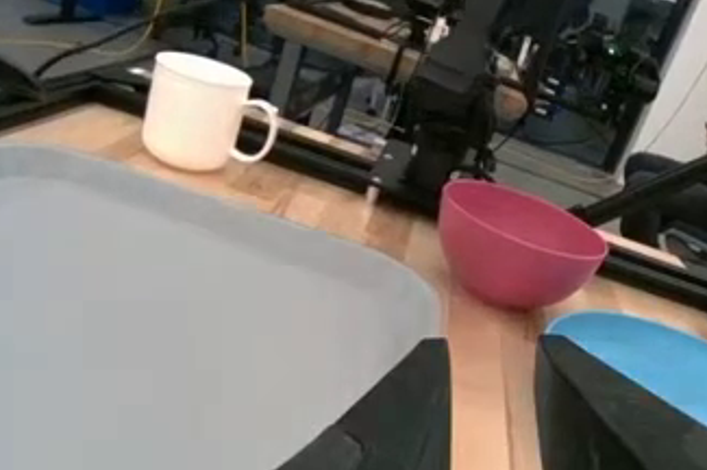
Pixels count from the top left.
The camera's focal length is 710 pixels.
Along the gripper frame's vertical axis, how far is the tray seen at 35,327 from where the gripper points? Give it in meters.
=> It's 0.126 m down in the gripper's frame.
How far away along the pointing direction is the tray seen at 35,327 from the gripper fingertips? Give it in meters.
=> Estimated 0.263 m.
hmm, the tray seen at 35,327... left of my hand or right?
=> Left, I think.
